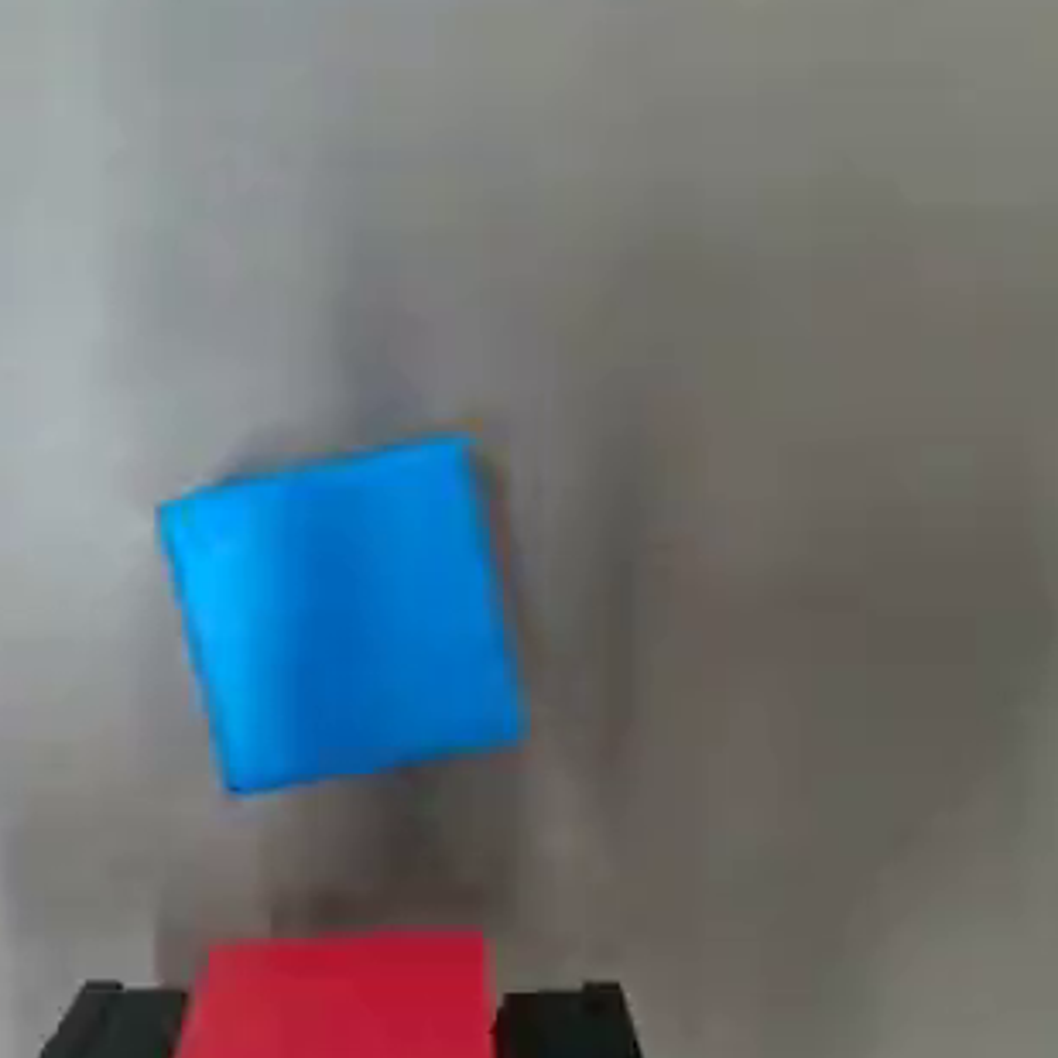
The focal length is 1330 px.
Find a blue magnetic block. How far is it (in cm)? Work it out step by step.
Pixel: (340, 600)
Endpoints: (193, 649), (498, 585)
Size in pixels = √((498 − 193)² + (649 − 585)²) = 312 px
Physical size ≈ 3.6 cm
Depth = focal length × physical size ÷ size in pixels = 1330 × 3.6 ÷ 312 = 15.3 cm
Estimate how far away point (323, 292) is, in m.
0.177
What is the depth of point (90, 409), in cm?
17.8
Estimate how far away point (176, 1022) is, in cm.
13.4
